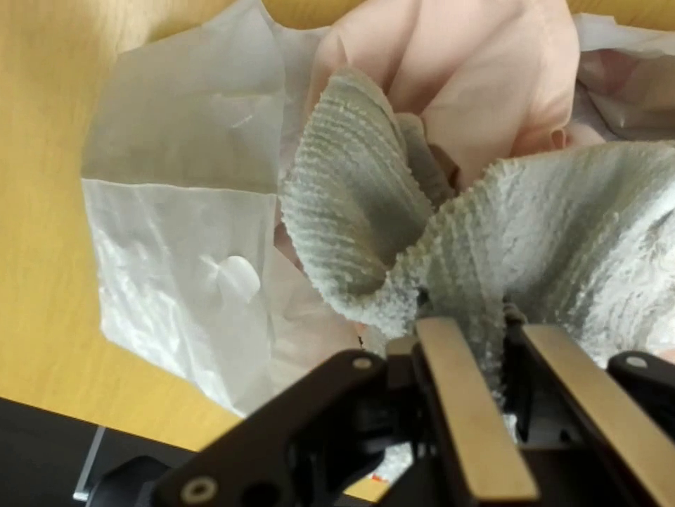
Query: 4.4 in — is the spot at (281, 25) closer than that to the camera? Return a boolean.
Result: False
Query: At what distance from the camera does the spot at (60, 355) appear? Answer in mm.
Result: 488 mm
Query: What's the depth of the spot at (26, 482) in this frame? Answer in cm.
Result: 307 cm
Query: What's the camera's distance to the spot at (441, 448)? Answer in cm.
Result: 9 cm
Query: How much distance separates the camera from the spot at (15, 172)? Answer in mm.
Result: 354 mm
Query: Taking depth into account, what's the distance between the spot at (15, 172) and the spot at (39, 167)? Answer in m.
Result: 0.02 m
